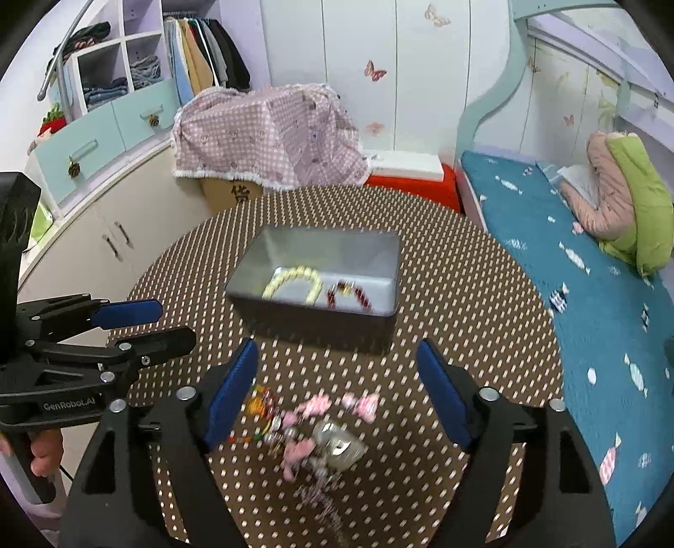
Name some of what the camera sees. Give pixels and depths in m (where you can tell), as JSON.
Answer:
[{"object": "pale stone pendant", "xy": [324, 434], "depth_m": 0.172}, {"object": "grey rectangular metal tin", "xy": [320, 249], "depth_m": 0.271}, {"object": "dark red bead bracelet", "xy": [348, 289]}, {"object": "cream bead bracelet", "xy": [295, 280]}]

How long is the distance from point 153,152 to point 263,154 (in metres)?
0.479

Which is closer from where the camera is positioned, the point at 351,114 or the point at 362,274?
the point at 362,274

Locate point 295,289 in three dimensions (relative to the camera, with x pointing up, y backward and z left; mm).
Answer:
(-17, -286, 46)

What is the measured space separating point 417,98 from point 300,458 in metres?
1.563

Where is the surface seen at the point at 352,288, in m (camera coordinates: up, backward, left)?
(-0.015, -0.278, -0.017)

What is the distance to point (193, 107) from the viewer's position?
2.800 ft

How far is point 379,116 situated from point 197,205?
3.594 ft

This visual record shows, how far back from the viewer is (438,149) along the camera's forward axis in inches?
52.63

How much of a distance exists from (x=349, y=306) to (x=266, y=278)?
9.6 cm

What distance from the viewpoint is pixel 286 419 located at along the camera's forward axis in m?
0.184

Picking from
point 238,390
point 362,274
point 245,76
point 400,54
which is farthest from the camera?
point 245,76

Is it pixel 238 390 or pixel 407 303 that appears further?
pixel 407 303

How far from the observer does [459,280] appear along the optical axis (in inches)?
11.02

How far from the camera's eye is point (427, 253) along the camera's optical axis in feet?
1.032

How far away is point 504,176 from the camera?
106.0cm

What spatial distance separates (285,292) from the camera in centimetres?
28.4

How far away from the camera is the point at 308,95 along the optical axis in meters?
0.977
